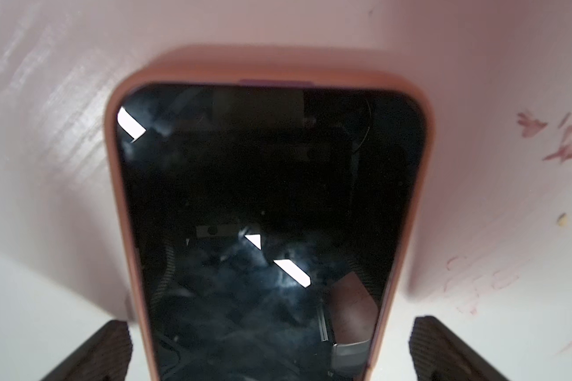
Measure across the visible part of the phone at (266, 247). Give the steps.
Real size ≈ 8.3 cm
Edge pixels: (125, 247), (405, 247)
Size in pixels = 405 - 125 = 280 px
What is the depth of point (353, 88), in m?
0.072
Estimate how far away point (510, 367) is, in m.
0.124
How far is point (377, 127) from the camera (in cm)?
7.6
